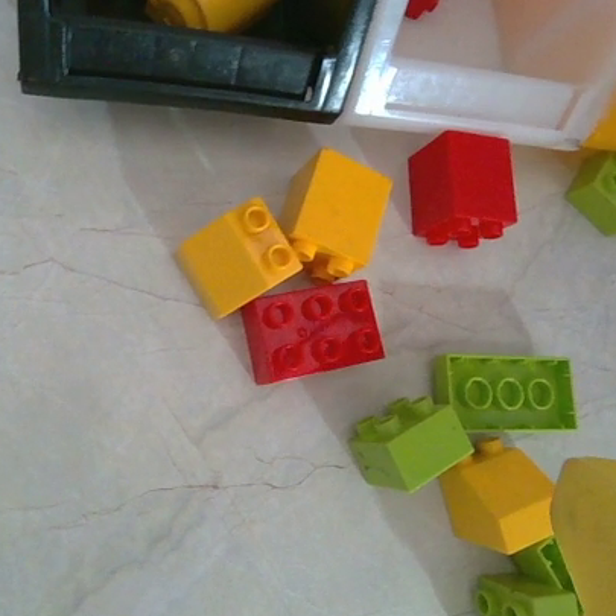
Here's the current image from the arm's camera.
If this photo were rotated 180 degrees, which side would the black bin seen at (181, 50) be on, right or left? Right
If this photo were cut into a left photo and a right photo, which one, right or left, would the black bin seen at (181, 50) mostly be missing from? Right
